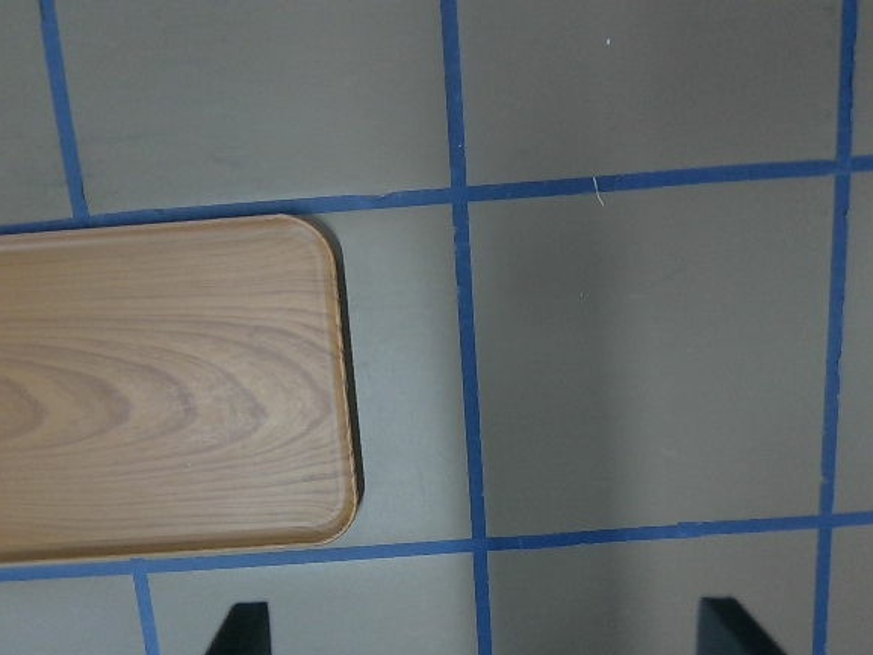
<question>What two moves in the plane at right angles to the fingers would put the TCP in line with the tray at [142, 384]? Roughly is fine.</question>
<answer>left by 20cm, then up by 1cm</answer>
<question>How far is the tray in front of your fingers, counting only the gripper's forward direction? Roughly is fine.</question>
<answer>31cm</answer>
